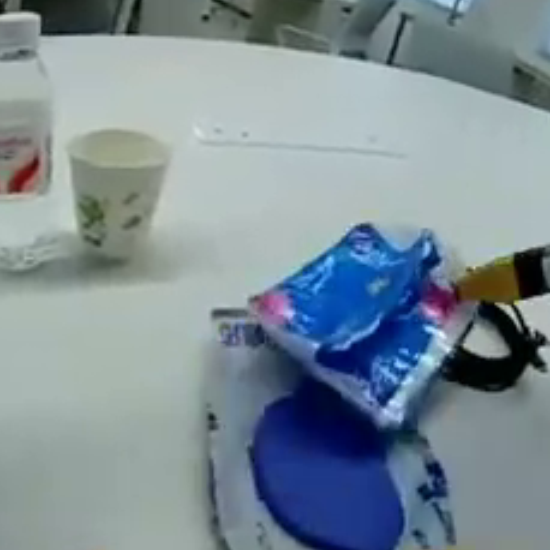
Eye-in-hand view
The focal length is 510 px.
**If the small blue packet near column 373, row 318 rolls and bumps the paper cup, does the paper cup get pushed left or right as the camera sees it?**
left

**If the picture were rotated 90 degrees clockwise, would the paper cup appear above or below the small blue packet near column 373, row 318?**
above

